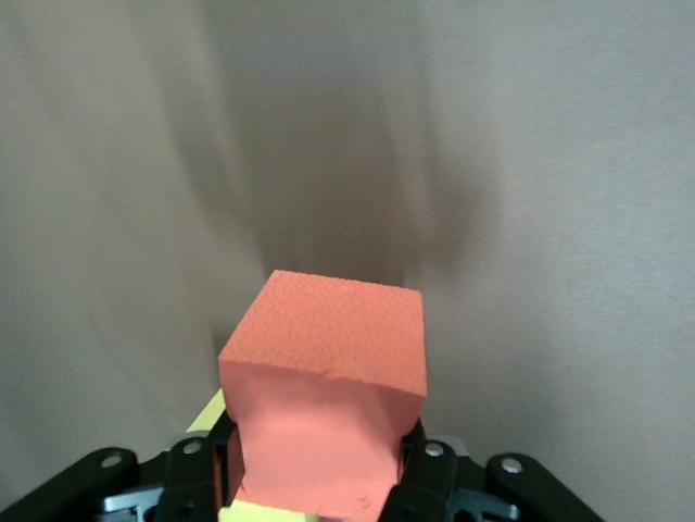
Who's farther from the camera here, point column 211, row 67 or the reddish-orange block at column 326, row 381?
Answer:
point column 211, row 67
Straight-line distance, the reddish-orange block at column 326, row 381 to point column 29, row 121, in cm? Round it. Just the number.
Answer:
24
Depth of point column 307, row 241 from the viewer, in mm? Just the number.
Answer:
204
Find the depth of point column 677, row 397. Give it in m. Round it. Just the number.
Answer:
0.17
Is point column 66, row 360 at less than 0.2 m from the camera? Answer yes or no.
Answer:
no
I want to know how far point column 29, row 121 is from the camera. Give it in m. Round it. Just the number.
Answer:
0.24
